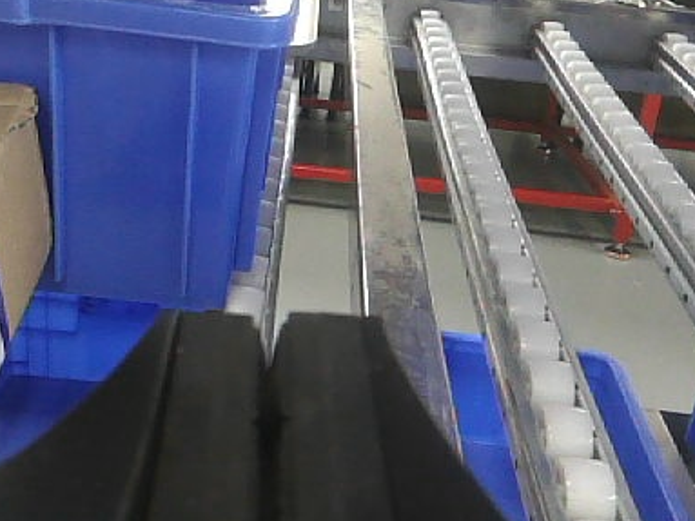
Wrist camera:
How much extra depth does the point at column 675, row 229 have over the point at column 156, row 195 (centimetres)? 27.3
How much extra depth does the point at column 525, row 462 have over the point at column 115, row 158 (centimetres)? 6.3
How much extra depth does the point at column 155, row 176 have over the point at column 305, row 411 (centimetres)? 32.1
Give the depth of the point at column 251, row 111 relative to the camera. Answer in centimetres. 40.8
